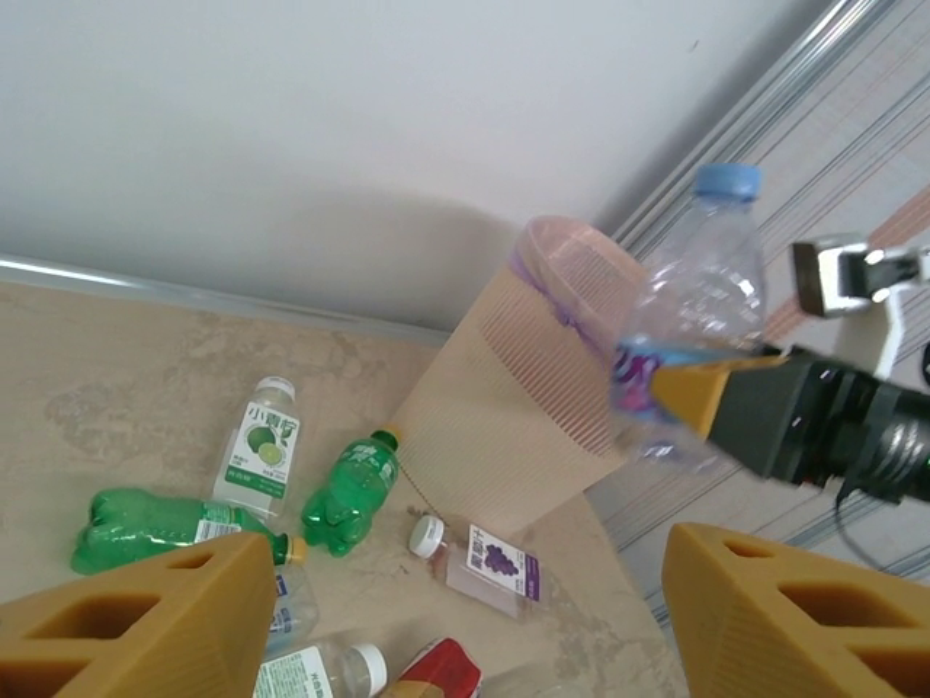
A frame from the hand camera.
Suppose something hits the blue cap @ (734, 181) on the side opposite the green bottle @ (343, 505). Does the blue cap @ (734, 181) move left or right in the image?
left
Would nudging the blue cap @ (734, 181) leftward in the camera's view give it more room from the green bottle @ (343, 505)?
no
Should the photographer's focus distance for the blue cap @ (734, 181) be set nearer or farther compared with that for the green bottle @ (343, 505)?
nearer
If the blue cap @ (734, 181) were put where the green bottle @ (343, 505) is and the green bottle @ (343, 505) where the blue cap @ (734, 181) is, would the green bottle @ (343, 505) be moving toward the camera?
yes
